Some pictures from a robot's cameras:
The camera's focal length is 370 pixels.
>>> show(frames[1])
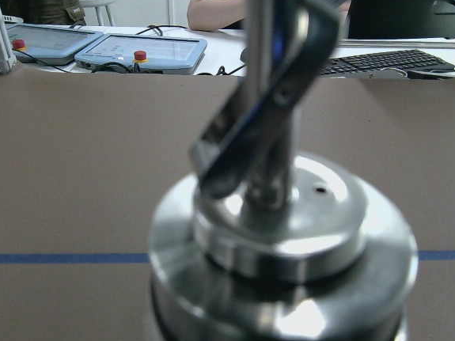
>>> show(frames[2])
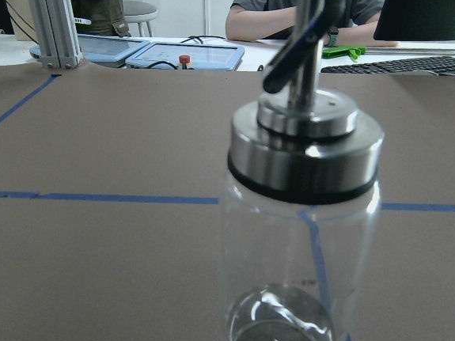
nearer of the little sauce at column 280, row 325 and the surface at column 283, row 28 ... the little sauce at column 280, row 325
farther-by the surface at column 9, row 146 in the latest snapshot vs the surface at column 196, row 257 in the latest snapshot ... 14.4 cm
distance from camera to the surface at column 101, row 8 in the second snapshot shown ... 155.9 cm
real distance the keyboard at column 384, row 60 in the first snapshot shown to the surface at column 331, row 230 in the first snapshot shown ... 97.3 cm
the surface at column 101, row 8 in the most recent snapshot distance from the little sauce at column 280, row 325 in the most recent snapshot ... 168.3 cm
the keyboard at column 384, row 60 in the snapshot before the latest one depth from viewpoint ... 97.0 cm
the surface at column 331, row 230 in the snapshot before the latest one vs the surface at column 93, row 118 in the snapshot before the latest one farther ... the surface at column 93, row 118 in the snapshot before the latest one
